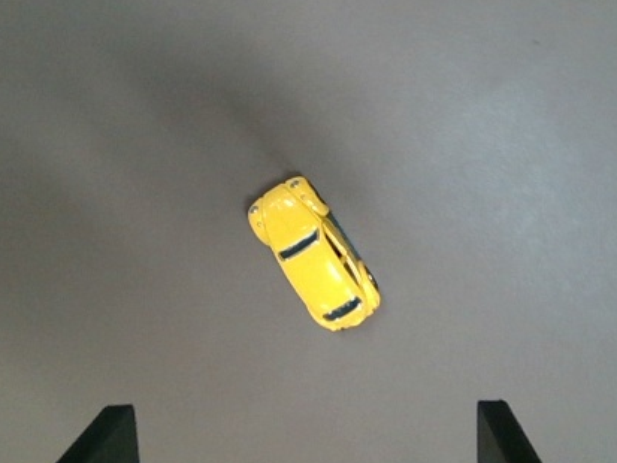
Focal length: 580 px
[request] Is the spot at column 35, row 405 more distant from the camera than 27 cm? (Y/N)
[reply] Y
[request] Estimate how far from the lens the spot at column 293, row 197 is.
[reply] 34.2 cm
[request] What is the direct line distance between the spot at column 154, row 380 and the spot at column 21, row 445?
[reply] 11.6 cm
[request] Please determine how far apart the spot at column 18, row 318 and the spot at column 293, row 197 are.
[reply] 22.4 cm
[request] For this image, determine the depth of the spot at column 21, row 445.
[reply] 44.2 cm
